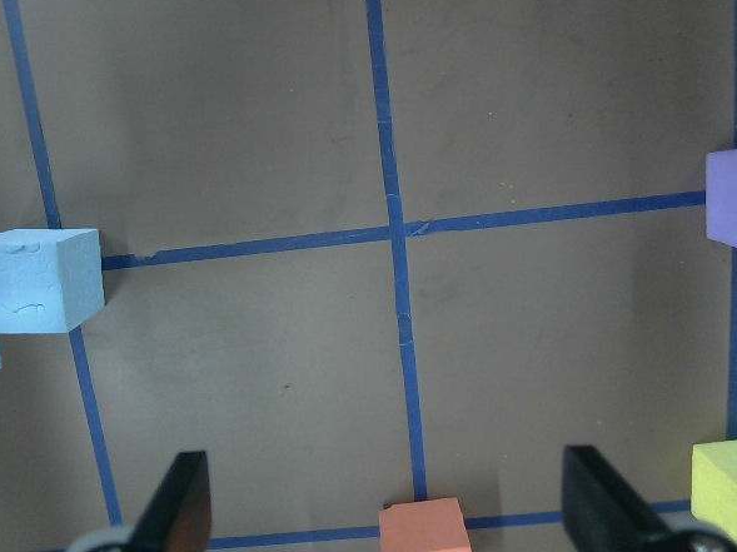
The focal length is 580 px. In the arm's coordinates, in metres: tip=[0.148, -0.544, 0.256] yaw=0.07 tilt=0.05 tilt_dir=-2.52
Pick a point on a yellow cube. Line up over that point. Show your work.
Yellow cube: at (713, 458)
Spot straight below the gripper: (370, 282)
Gap right in the picture ≈ 0.245 m
Gap up in the picture ≈ -0.132 m
Picture right, in the arm's axes = (cos(yaw), sin(yaw)) = (cos(0.07), sin(0.07)) = (0.998, 0.070)
Picture up, in the arm's axes = (-sin(yaw), cos(yaw)) = (-0.070, 0.998)
Move = gap right × picture right + gap up × picture up = 0.245 × (0.998, 0.070) + (-0.132) × (-0.070, 0.998) = (0.254, -0.115) m
New position = tip + move = (0.148, -0.544) + (0.254, -0.115) = (0.402, -0.659) m
Length of the move = √(0.254² + (-0.115)²) = 0.279 m
Lined up to begin with (within 0.02 m)? 0.279 ≥ 0.02, so no
